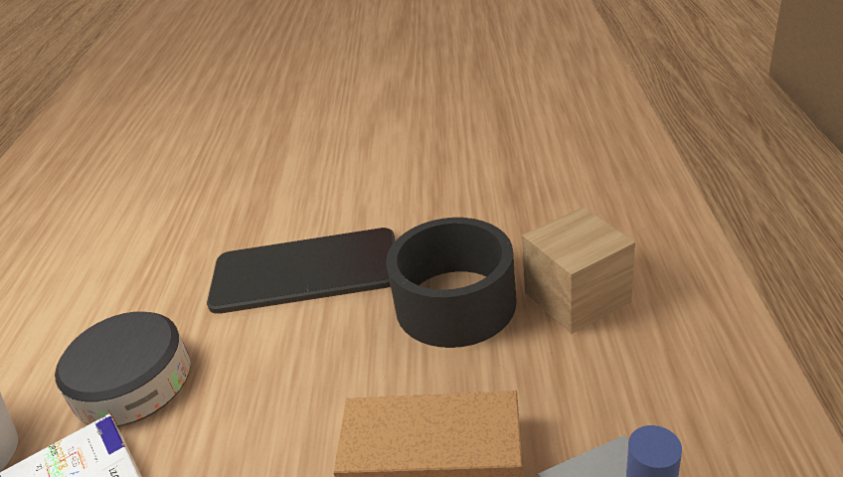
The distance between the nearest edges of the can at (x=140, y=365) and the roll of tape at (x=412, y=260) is 6.0 inches.
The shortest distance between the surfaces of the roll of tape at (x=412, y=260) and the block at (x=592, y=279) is 0.3 inches.
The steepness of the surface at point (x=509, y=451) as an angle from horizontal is 0 degrees.
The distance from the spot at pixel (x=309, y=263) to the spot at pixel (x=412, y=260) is 3.8 inches.
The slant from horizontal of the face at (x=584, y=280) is 90 degrees.
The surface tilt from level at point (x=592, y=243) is 0 degrees.
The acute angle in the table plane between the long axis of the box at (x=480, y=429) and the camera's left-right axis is 3 degrees.
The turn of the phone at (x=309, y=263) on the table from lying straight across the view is 5 degrees.
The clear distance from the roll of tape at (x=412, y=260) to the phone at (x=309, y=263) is 0.3 inches.
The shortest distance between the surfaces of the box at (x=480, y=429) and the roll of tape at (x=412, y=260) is 2.6 inches.
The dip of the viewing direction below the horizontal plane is 37 degrees.
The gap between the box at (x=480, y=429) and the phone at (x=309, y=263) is 5.1 inches.
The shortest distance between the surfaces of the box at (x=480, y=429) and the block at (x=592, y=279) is 3.3 inches.
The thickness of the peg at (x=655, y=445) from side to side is 0.9 inches.
